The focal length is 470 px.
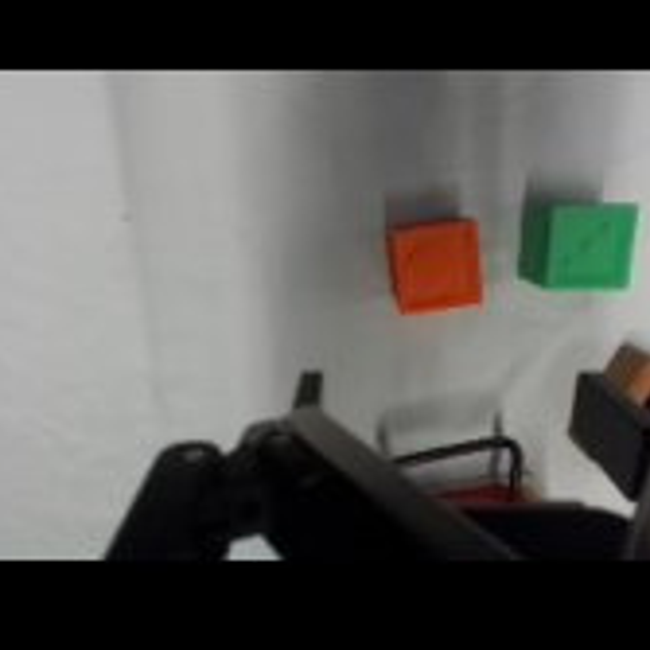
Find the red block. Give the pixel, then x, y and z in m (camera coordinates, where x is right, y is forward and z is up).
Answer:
[433, 262], at (0.071, 0.301, 0.040)

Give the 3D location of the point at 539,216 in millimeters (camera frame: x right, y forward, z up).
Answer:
(143, 305, 73)

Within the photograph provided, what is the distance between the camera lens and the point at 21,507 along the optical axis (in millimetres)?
409

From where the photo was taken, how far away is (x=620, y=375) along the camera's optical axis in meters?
0.347

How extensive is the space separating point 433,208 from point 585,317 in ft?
0.479

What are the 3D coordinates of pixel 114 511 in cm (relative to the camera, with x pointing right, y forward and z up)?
(-17.5, 40.7, -15.6)

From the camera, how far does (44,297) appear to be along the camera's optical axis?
1.196ft

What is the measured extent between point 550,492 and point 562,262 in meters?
0.209

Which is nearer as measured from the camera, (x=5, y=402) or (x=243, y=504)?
(x=243, y=504)

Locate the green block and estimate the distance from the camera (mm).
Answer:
[581, 243], 290 mm

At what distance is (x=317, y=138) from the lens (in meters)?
0.330

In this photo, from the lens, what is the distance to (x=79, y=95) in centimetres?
33.0

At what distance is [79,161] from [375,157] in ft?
0.680

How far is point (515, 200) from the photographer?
33.3 centimetres

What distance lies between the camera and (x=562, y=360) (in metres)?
0.360

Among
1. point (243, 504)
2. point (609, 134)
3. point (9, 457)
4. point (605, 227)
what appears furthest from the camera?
point (9, 457)

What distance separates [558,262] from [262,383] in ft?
0.758

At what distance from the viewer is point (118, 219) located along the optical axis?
0.349 meters

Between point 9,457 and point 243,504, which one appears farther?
point 9,457
